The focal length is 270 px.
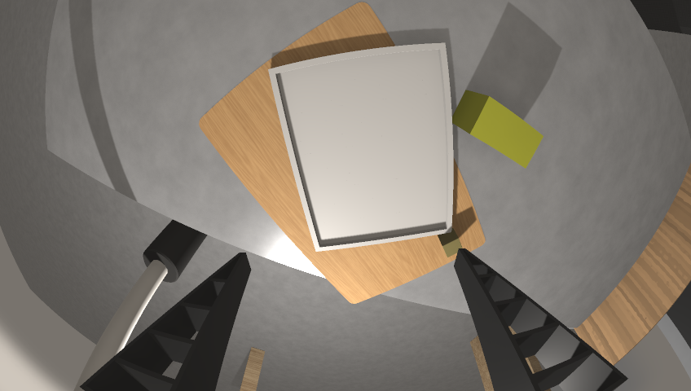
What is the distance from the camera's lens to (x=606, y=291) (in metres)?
0.518

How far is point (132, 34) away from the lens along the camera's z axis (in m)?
0.251

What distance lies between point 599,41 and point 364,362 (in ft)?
7.220

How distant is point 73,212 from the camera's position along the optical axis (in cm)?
120.2

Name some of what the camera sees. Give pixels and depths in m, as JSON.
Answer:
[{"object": "block", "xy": [497, 126], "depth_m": 0.255}, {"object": "cube", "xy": [450, 243], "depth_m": 0.373}, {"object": "tray", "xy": [370, 143], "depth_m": 0.331}]

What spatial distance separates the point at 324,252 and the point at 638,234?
34.23 inches

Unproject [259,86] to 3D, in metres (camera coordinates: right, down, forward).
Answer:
(-0.107, -0.136, 0.300)

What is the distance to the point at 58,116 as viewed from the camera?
295 millimetres

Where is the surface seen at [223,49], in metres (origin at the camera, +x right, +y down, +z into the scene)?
(-0.154, -0.185, 0.276)

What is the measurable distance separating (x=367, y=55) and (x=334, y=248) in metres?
0.274

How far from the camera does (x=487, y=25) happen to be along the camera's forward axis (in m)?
0.255

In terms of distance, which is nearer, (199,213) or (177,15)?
(177,15)

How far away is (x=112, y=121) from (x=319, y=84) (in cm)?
35.9

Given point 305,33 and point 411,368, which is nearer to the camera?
point 305,33

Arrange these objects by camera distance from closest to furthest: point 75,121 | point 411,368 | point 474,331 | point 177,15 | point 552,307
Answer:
1. point 177,15
2. point 75,121
3. point 552,307
4. point 474,331
5. point 411,368

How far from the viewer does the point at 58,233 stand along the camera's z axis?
131.9cm

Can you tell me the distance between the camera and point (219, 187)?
0.367 metres

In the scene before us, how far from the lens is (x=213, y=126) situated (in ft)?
1.060
